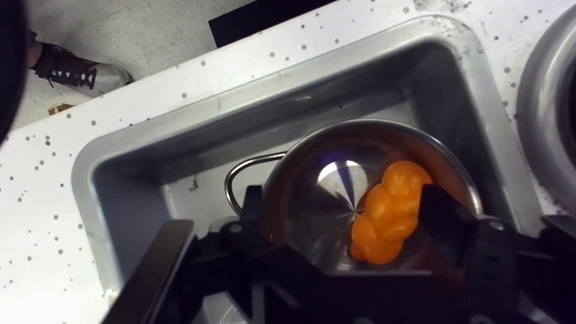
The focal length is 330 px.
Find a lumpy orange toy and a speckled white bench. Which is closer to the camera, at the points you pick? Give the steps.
Lumpy orange toy: pixel (389, 216), depth ≈ 18.6 cm
Speckled white bench: pixel (38, 224), depth ≈ 22.9 cm
Depths: 18.6 < 22.9
Closer: lumpy orange toy
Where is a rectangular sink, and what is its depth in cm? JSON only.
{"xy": [252, 96], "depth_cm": 19.7}
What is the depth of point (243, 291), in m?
0.11
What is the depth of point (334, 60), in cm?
19.0
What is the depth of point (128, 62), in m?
0.83
